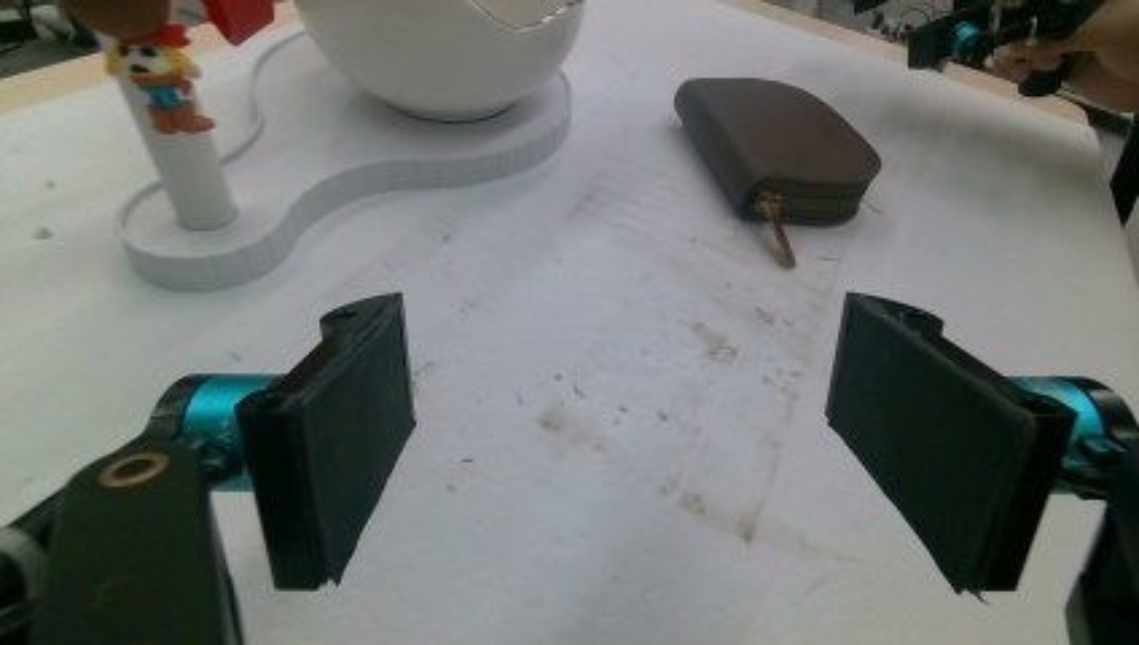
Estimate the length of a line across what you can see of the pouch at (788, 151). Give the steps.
Physical size: about 9.1 cm
Edge pixels: (697, 151), (874, 151)
Size in the image = 874 - 697 = 177 px
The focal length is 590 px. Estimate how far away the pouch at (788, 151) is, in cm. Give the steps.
Depth = focal length * physical size / size in the image = 590 * 9.1 / 177 = 30.3 cm
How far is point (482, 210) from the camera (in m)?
0.26
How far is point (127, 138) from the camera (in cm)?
26.5
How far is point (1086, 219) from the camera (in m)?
0.35
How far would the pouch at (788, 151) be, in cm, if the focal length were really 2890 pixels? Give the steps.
Depth = focal length * physical size / size in the image = 2890 * 9.1 / 177 = 148.6 cm
